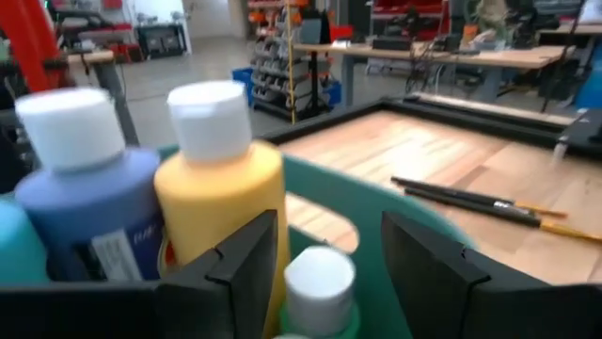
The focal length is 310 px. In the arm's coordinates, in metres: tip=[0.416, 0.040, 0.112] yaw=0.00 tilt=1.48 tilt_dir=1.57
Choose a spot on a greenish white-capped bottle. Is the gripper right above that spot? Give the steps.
Greenish white-capped bottle: pixel (320, 277)
Going straight down, the gripper lands at: (329, 263)
Offset right in the image: about -0.004 m
Offset up in the image: about -0.007 m
Image right, in the arm's axes = (cos(yaw), sin(yaw)) = (cos(0.00), sin(0.00)) = (1.000, 0.000)
Image up, in the arm's axes = (-sin(yaw), cos(yaw)) = (0.000, 1.000)
Move = offset right * image right + offset up * image up = -0.004 * (1.000, 0.000) + (-0.007) * (0.000, 1.000) = (-0.004, -0.007) m
New position = tip + move = (0.416, 0.040) + (-0.004, -0.007) = (0.412, 0.033) m
Distance to move = sqrt((-0.004)^2 + (-0.007)^2) = 0.008 m
Lined up (within 0.02 m)? 0.008 < 0.02, so yes
